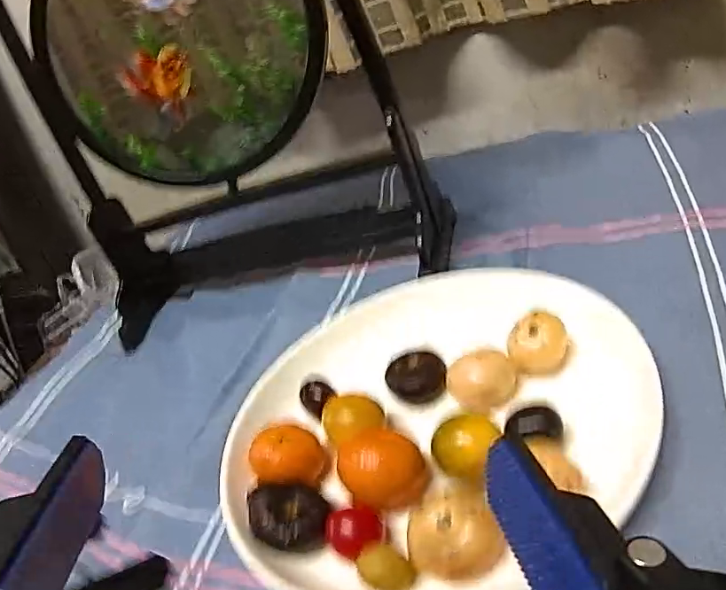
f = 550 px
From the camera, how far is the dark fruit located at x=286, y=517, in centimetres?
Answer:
26.4 centimetres
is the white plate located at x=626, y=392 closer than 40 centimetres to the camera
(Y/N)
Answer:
Y
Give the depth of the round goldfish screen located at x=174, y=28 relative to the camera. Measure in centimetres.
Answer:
41.1 centimetres
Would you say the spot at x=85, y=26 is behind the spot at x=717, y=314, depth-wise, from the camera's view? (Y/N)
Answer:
Y
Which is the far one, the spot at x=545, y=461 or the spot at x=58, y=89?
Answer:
The spot at x=58, y=89
